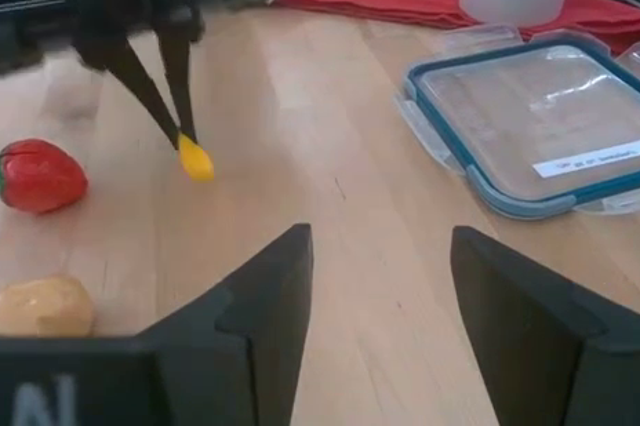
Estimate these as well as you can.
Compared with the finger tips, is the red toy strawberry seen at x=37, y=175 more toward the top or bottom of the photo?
Top
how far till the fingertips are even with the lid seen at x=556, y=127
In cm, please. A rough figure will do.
Approx. 21 centimeters
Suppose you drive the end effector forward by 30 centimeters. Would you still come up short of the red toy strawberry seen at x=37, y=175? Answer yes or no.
No
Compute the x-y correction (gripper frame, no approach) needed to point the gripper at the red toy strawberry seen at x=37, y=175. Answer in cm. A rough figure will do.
Left by 19 centimeters, down by 4 centimeters
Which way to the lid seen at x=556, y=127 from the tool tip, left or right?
Right
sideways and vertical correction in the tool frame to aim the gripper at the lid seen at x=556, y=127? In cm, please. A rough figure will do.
Right by 14 centimeters, down by 2 centimeters
